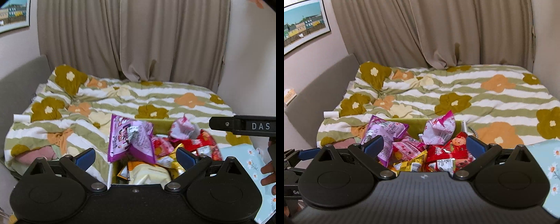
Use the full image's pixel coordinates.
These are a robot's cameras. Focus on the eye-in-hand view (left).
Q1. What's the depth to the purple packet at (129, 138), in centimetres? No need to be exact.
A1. The depth is 26 centimetres.

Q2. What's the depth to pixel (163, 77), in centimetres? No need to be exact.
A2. The depth is 139 centimetres.

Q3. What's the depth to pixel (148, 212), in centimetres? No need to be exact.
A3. The depth is 4 centimetres.

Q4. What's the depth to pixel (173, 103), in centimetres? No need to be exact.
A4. The depth is 102 centimetres.

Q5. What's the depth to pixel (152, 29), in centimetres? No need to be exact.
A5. The depth is 102 centimetres.

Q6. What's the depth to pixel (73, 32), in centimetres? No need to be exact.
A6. The depth is 100 centimetres.

